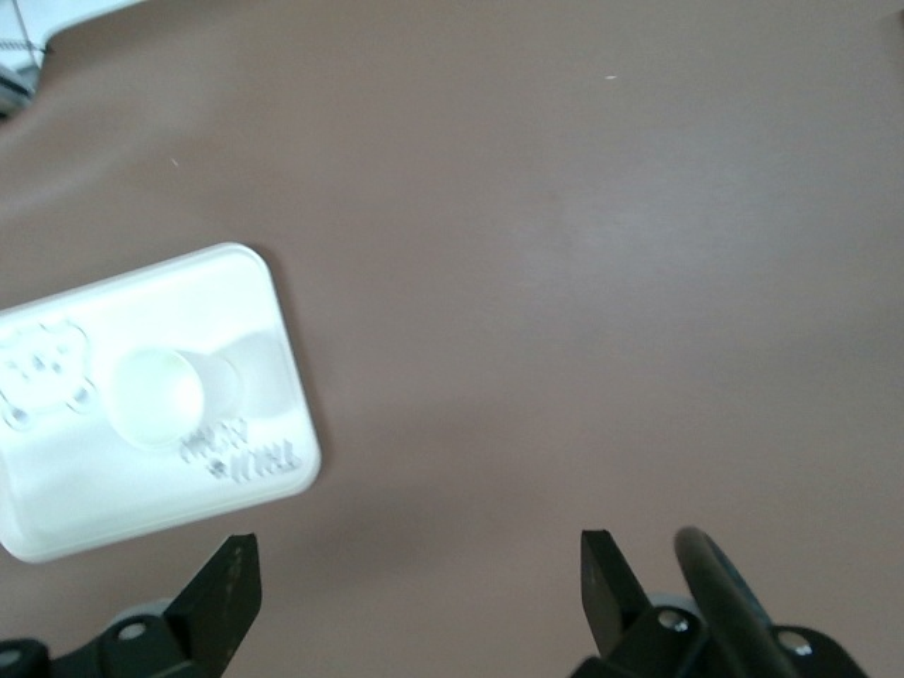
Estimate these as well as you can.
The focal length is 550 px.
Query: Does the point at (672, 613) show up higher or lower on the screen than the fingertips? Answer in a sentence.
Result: In the photo, the point at (672, 613) appears lower than the fingertips.
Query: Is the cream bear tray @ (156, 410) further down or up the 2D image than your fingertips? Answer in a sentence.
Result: The cream bear tray @ (156, 410) is further up in the 2D image.
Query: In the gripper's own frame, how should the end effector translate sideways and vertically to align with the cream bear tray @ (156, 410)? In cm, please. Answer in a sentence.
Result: Aligning the claw with the cream bear tray @ (156, 410) in the gripper's own frame takes 22.9 centimetres to the left and 2.8 centimetres down.
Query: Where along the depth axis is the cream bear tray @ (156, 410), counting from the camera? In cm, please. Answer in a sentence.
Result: The camera is 44.1 centimetres from the cream bear tray @ (156, 410).
